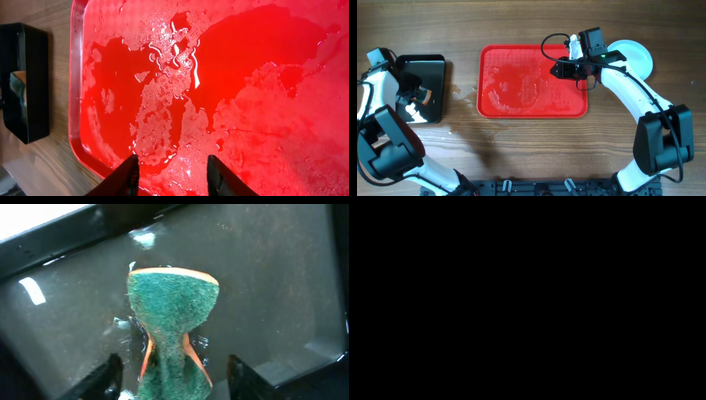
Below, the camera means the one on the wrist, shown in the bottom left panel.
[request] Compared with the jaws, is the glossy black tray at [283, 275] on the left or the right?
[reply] Right.
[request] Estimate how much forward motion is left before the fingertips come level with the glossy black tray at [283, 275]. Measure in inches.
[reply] About 2.5 inches.
